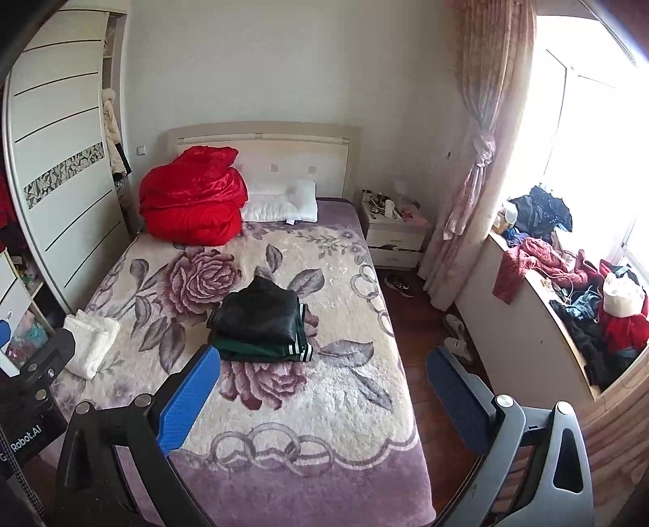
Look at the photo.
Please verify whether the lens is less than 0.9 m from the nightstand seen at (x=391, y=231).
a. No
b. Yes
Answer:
a
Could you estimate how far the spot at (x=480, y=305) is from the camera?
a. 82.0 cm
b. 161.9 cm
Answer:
b
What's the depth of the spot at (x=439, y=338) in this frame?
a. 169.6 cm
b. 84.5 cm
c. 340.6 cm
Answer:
a
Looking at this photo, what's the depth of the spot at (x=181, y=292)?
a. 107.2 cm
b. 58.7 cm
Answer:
a
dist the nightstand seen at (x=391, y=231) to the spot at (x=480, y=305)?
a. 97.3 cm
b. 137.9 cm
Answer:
a
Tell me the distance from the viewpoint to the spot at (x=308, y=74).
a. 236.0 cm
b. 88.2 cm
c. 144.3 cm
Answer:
c
